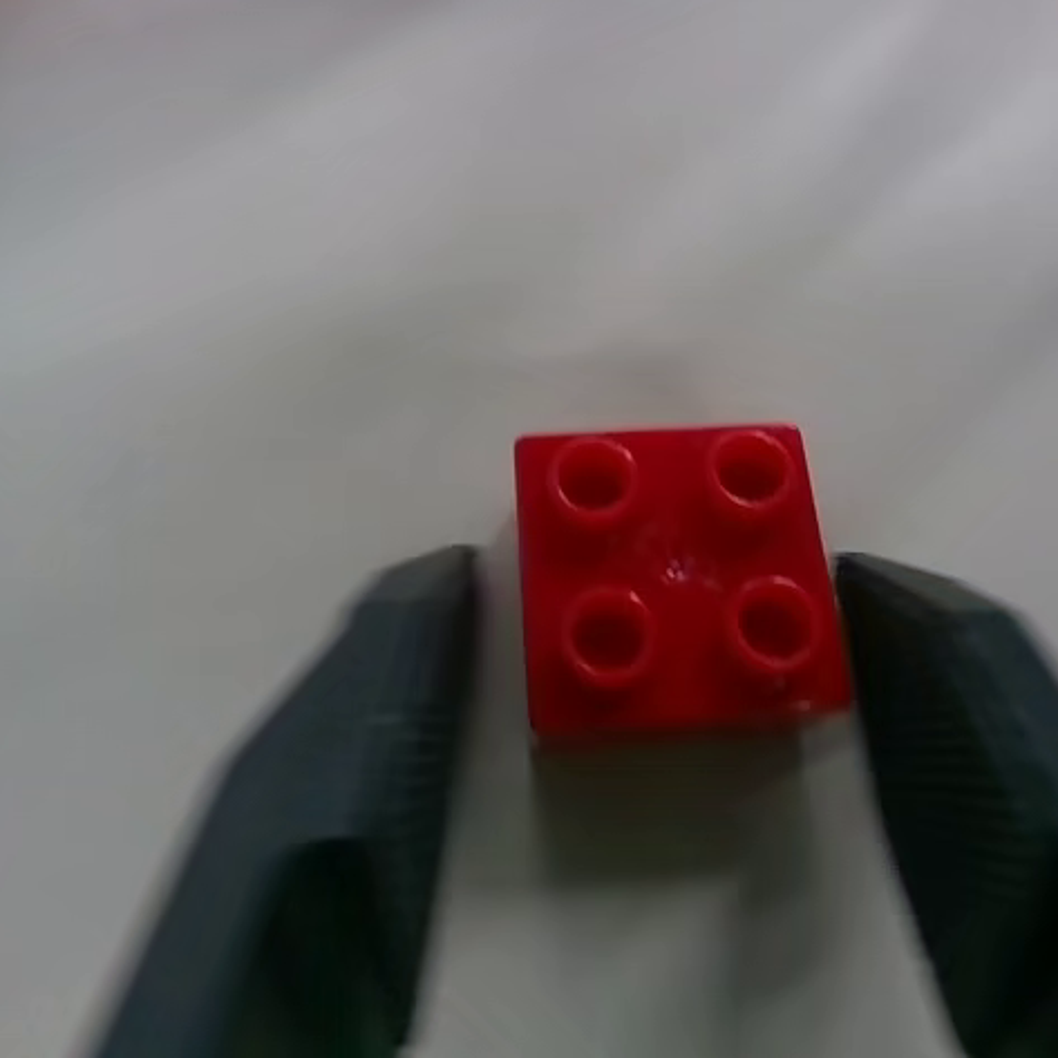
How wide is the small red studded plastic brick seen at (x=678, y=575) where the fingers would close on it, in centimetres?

3.2 centimetres

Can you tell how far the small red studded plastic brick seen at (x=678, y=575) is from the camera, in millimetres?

92 millimetres

